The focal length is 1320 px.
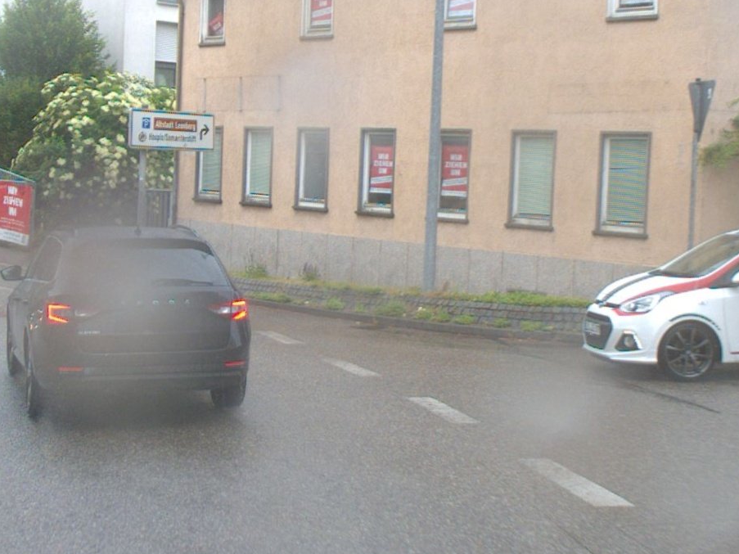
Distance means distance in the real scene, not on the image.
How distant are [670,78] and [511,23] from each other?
10.6 feet

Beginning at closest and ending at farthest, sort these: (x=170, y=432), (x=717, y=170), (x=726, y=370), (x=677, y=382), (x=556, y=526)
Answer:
1. (x=556, y=526)
2. (x=170, y=432)
3. (x=677, y=382)
4. (x=726, y=370)
5. (x=717, y=170)

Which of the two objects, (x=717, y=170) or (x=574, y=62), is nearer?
(x=717, y=170)

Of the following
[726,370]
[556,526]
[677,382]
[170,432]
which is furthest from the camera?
[726,370]

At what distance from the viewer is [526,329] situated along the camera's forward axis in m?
17.2

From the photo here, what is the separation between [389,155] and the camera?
80.2 feet

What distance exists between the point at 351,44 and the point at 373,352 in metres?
10.8

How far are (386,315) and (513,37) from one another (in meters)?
5.75

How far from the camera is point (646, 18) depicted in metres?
20.2

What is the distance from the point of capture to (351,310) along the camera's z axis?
19.5 m

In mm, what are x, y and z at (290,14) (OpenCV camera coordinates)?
(-1573, -4978, 26095)

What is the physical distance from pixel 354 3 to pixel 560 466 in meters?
17.2

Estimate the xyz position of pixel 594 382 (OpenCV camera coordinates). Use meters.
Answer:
(2.18, 0.97, 12.96)

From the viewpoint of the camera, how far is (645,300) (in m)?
13.4

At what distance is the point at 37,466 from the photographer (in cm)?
864

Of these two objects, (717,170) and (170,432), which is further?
(717,170)

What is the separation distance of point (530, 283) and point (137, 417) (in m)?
13.0

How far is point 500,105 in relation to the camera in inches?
877

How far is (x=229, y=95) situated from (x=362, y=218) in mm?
4630

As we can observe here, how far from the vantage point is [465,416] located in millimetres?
10712

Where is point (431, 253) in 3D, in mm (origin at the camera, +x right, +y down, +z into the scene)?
(913, -339, 19599)

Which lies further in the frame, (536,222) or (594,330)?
(536,222)

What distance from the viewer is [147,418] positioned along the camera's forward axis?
10408mm
